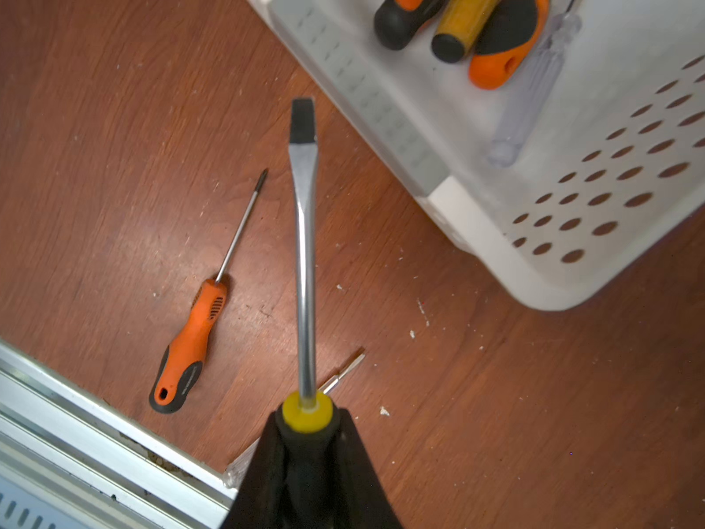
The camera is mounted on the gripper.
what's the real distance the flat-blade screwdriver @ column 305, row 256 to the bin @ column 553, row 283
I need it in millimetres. Around 99 millimetres.
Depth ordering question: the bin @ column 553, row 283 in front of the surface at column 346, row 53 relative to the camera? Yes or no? No.
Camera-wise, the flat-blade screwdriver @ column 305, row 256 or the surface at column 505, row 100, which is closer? Going with the flat-blade screwdriver @ column 305, row 256.
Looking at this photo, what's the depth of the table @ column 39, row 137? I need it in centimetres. I'd estimate 15.6 centimetres.
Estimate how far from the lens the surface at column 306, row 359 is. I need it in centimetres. Roughly 6.9 centimetres.
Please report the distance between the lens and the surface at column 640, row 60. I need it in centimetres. Close to 19.1 centimetres.
